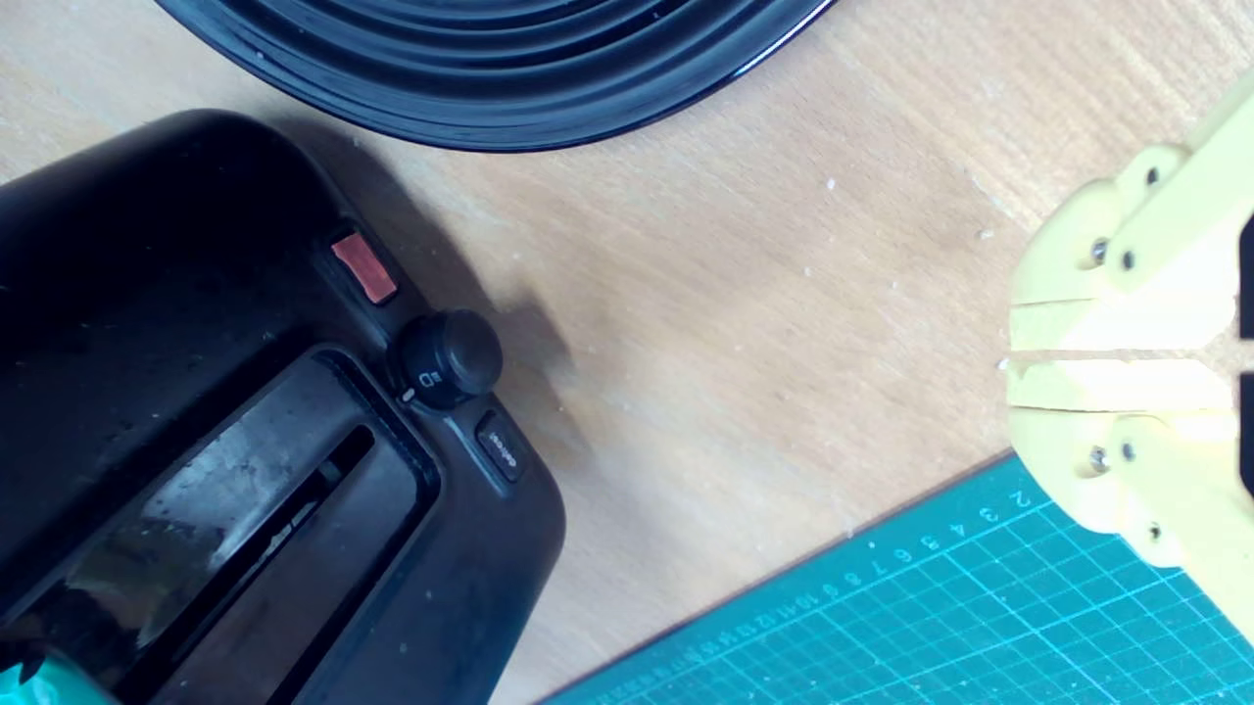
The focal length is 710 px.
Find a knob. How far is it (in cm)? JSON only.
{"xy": [451, 344], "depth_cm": 25.9}
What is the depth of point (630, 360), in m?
0.326
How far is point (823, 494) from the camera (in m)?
0.329
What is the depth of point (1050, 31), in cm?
21.1
